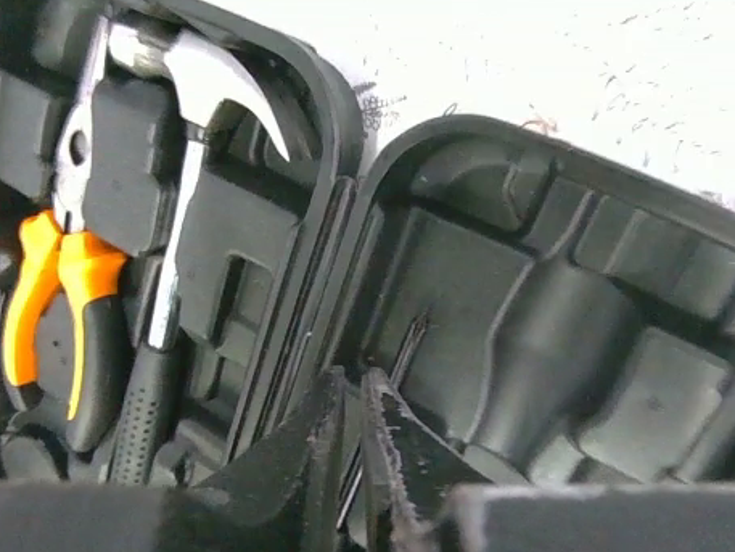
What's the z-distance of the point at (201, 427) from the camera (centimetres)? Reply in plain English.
Along the camera's viewing axis, the point at (201, 427) is 22.7 centimetres out.
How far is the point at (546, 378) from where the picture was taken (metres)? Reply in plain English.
In camera coordinates, the point at (546, 378) has a depth of 0.172 metres.
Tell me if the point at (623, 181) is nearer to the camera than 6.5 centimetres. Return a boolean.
false
